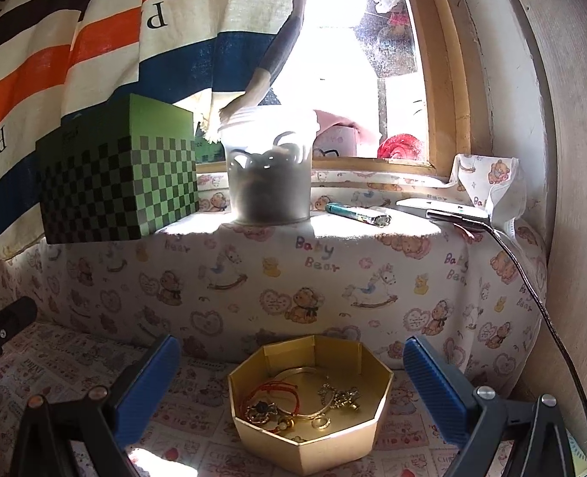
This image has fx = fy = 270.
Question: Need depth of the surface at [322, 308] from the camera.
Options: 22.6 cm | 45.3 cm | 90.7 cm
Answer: 22.6 cm

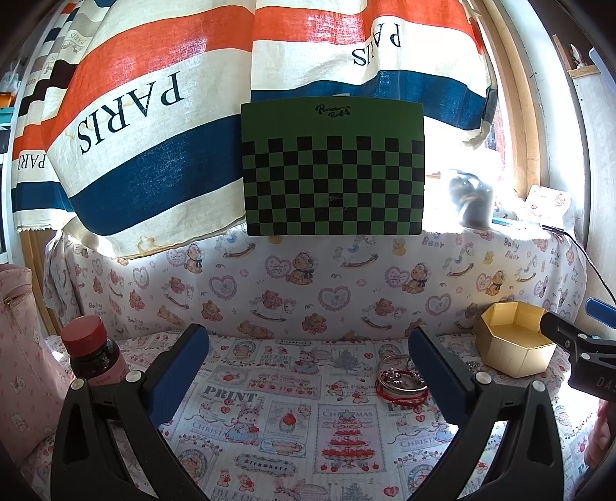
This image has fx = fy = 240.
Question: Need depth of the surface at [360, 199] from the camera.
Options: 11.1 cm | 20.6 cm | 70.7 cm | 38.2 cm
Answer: 20.6 cm

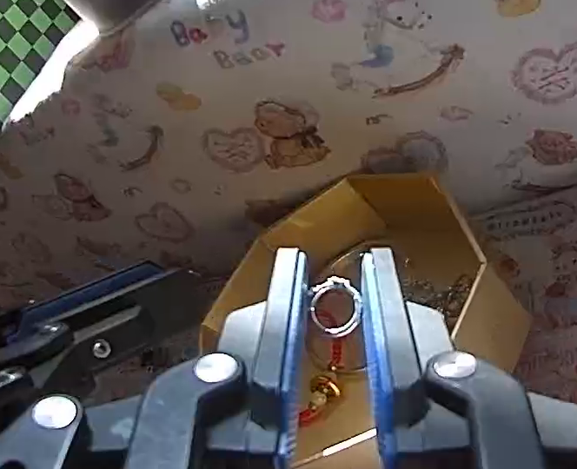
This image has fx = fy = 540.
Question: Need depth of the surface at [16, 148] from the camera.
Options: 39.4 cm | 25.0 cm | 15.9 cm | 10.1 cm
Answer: 25.0 cm

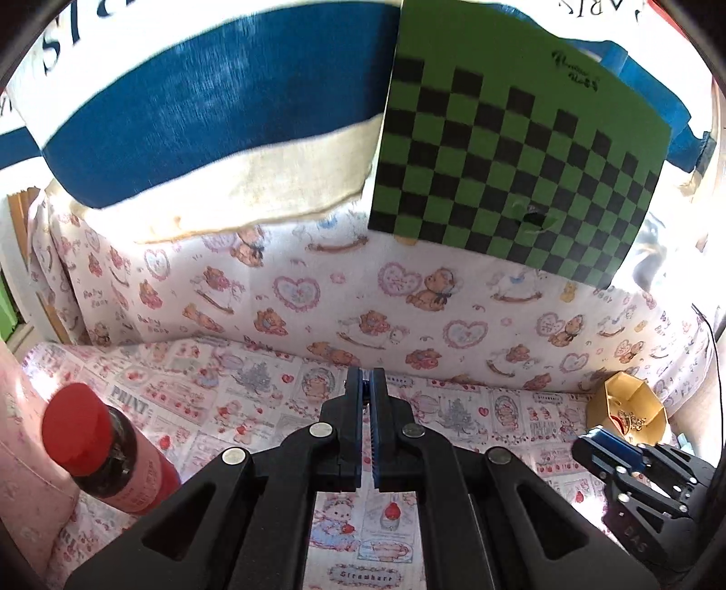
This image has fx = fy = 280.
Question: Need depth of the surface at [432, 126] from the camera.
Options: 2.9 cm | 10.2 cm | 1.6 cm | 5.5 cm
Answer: 10.2 cm

